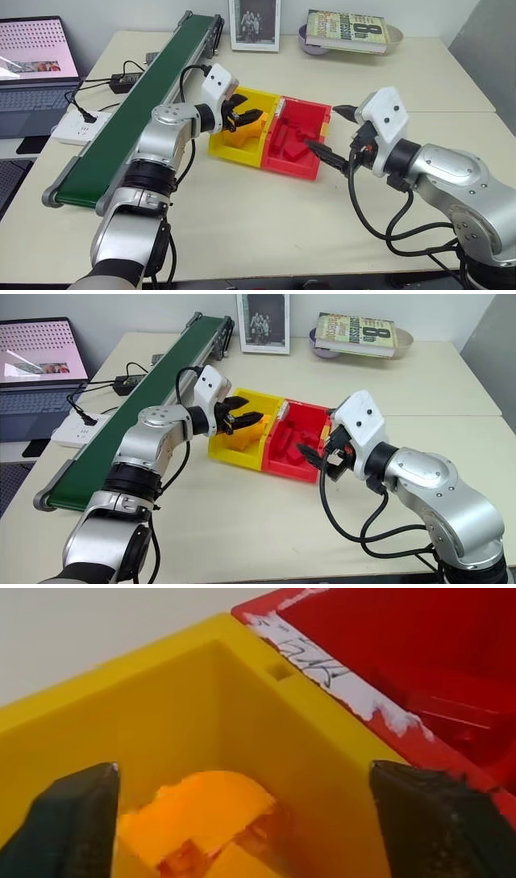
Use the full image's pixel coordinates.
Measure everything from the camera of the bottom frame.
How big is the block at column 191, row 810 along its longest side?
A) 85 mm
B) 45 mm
B
